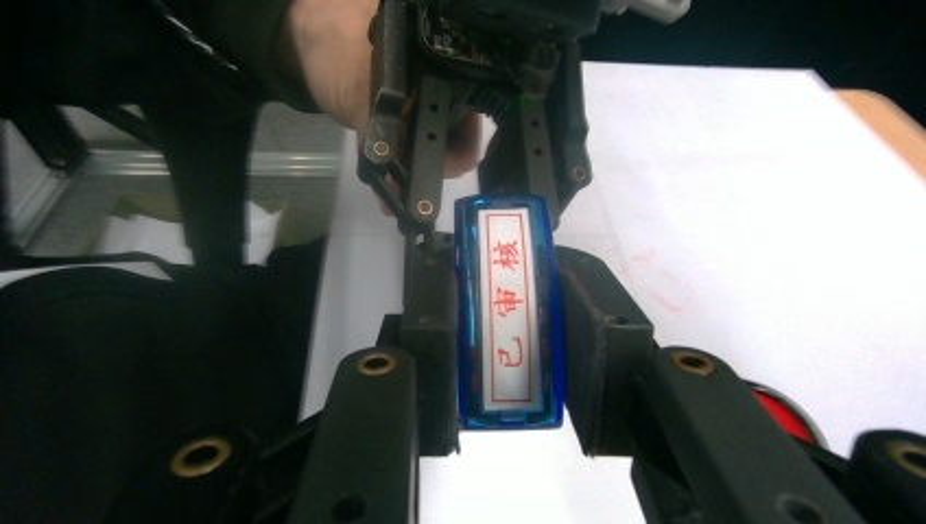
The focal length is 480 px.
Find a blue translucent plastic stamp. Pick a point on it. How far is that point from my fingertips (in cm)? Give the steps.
Where the fingertips would meet: at (499, 289), depth ≈ 11.2 cm
Blue translucent plastic stamp: at (509, 348), depth ≈ 8.7 cm
Ahead = object depth - fingertip depth = 8.7 - 11.2 = -2.5 cm
Right of the fingertips ≈ 0.0 cm
Down from the fingertips ≈ 0.9 cm
Total distance = √(ahead² + right² + down²) = √((-2.5)² + 0.0² + 0.9²) = 2.7 cm
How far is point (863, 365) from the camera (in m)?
0.286
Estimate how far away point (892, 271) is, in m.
0.338
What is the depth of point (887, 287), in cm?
32.9
